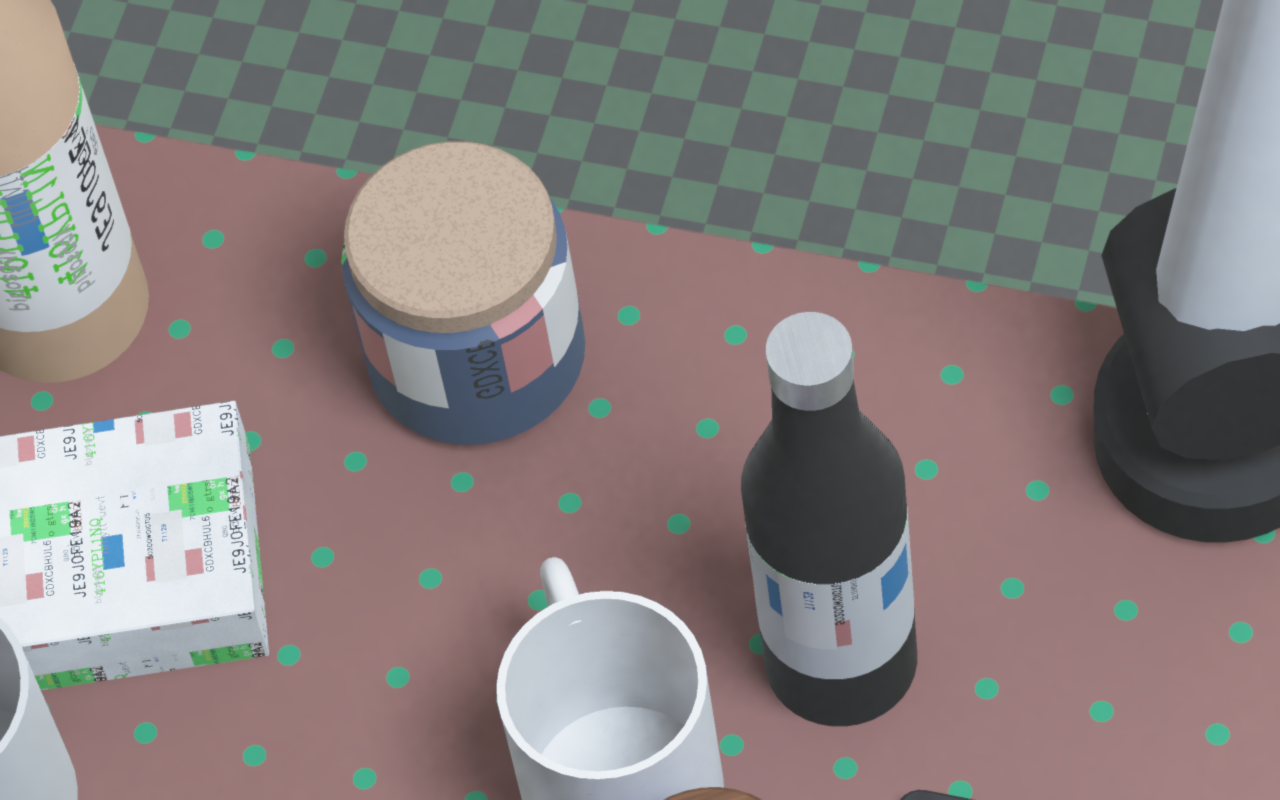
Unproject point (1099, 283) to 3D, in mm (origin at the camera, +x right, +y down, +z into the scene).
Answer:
(262, -66, 2554)

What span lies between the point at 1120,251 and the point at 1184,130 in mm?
911

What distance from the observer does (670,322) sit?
183.8 centimetres

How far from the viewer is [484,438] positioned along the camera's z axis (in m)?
1.80

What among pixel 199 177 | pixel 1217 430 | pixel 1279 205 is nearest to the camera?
pixel 1279 205

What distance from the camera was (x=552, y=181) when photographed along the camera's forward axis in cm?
262.3

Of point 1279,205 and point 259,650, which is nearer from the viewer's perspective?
point 1279,205

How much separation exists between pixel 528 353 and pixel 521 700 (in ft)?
0.50

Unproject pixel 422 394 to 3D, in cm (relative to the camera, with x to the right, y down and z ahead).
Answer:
(-8.7, -0.2, 178.2)

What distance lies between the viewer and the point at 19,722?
1661 mm

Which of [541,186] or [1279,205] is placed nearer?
[1279,205]

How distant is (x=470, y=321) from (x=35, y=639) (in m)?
0.21

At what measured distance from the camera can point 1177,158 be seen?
2594mm

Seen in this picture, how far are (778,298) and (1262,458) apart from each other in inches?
8.64

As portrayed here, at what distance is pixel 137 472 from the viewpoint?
1778mm

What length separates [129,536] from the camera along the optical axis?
1.76m

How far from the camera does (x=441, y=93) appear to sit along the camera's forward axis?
266.3cm

